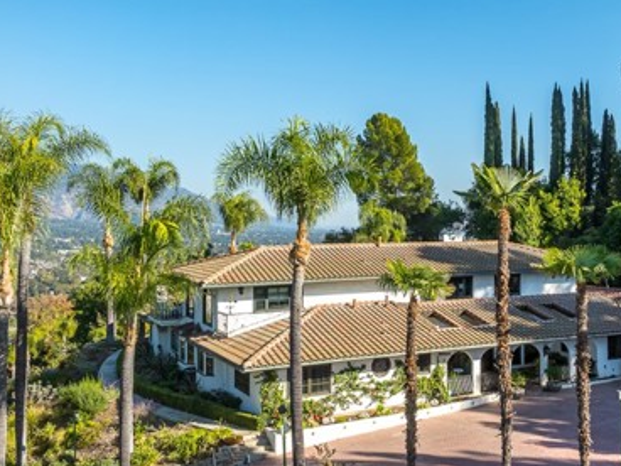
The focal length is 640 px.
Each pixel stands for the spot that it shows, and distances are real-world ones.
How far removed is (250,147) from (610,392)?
2069 centimetres

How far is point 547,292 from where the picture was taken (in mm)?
35957

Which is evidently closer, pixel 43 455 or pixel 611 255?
pixel 611 255

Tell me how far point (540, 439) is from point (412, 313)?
8.91m

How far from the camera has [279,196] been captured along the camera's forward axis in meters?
15.7

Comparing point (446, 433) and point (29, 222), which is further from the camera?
point (446, 433)

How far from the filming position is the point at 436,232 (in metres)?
62.3

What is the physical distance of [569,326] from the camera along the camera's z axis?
2934cm

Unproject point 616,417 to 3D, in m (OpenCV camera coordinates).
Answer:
(11.77, 7.12, 23.33)

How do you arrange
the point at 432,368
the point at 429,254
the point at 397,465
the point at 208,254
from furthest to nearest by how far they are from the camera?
the point at 208,254
the point at 429,254
the point at 432,368
the point at 397,465

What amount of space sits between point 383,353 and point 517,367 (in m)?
8.36

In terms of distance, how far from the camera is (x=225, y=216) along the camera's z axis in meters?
41.7

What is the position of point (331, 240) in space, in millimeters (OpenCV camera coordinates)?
(2104, 722, 60348)

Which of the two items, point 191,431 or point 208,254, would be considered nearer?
point 191,431

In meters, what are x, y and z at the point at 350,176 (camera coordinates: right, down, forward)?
(1.00, -1.39, 15.71)

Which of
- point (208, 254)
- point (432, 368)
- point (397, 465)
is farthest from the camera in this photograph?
point (208, 254)

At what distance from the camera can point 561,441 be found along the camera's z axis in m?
21.2

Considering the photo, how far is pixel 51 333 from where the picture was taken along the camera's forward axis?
48.8 metres

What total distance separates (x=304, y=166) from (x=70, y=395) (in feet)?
51.5

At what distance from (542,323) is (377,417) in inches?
405

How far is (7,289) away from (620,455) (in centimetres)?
1864

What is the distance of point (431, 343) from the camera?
26452 mm

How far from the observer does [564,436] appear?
854 inches
